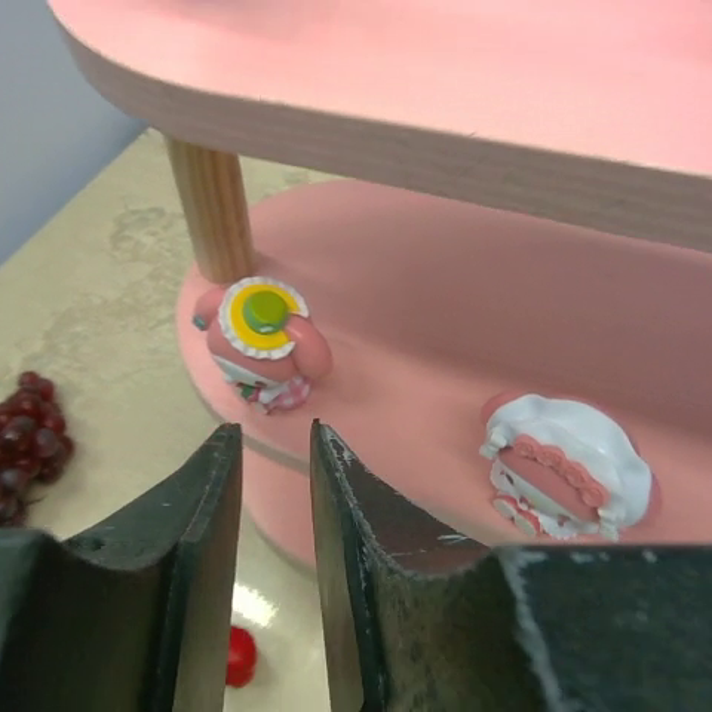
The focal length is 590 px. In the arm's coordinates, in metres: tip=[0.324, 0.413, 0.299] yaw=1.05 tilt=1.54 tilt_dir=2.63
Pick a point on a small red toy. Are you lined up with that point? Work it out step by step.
Small red toy: at (242, 648)
Spot straight below the gripper: (300, 555)
Gap right in the image ≈ -0.045 m
Gap up in the image ≈ 0.001 m
Image right, in the arm's axes = (cos(yaw), sin(yaw)) = (cos(1.05), sin(1.05)) = (0.498, 0.867)
Image up, in the arm's axes = (-sin(yaw), cos(yaw)) = (-0.867, 0.498)
Move = gap right × image right + gap up × image up = -0.045 × (0.498, 0.867) + 0.001 × (-0.867, 0.498) = (-0.023, -0.039) m
Goal = tip + move = (0.324, 0.413) + (-0.023, -0.039) = (0.301, 0.374) m
Distance to move = √((-0.023)² + (-0.039)²) = 0.045 m
Lined up (within 0.02 m)? 0.045 ≥ 0.02, so no
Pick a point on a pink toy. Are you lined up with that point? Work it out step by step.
Pink toy: at (269, 349)
Spot straight below the gripper: (300, 555)
Gap right in the image ≈ -0.006 m
Gap up in the image ≈ 0.059 m
Image right, in the arm's axes = (cos(yaw), sin(yaw)) = (cos(1.05), sin(1.05)) = (0.498, 0.867)
Image up, in the arm's axes = (-sin(yaw), cos(yaw)) = (-0.867, 0.498)
Move = gap right × image right + gap up × image up = -0.006 × (0.498, 0.867) + 0.059 × (-0.867, 0.498) = (-0.054, 0.024) m
Goal = tip + move = (0.324, 0.413) + (-0.054, 0.024) = (0.270, 0.437) m
Distance to move = √((-0.054)² + 0.024²) = 0.059 m
Lined up (within 0.02 m)? 0.059 ≥ 0.02, so no
